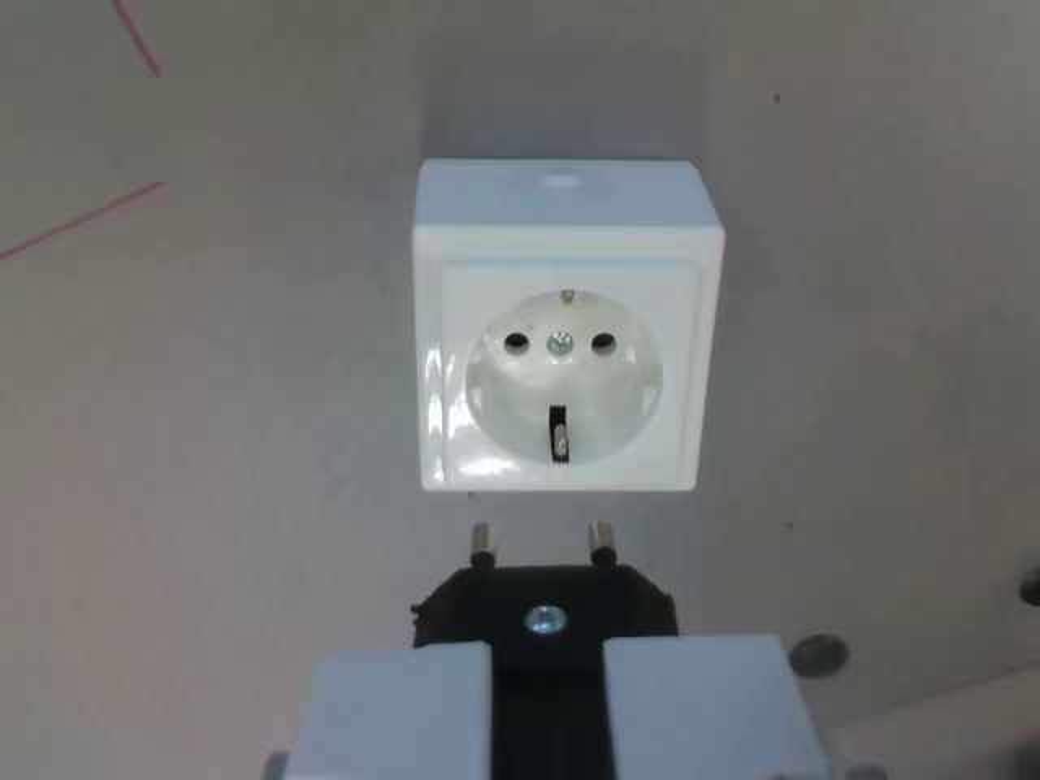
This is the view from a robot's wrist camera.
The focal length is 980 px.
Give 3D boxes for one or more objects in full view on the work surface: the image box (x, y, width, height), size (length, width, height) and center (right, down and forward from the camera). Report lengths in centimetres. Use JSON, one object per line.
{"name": "white power socket", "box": [413, 159, 312, 332], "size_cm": [6.0, 5.8, 5.3], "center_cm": [0.8, -1.7, 21.9]}

